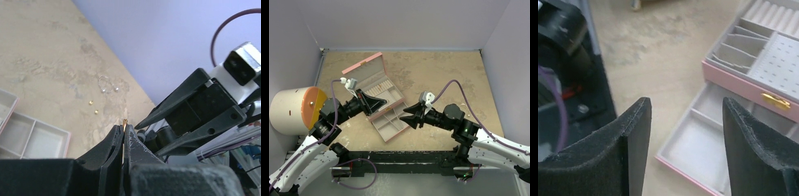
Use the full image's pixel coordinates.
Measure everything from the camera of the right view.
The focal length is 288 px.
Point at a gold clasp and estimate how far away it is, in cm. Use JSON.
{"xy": [777, 102], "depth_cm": 36.0}
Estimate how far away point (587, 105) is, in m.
0.473
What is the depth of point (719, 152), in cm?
40.1
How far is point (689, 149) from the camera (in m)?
0.410
